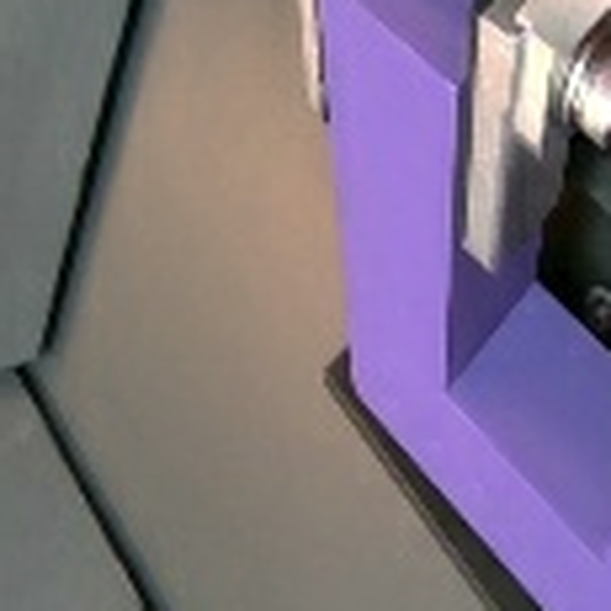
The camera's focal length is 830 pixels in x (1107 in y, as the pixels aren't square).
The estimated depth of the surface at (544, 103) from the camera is 10.9 cm.
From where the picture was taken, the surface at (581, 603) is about 16.7 cm away.
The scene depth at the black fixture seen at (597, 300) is 19.9 cm.
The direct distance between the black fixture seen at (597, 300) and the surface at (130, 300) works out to 20.5 cm.
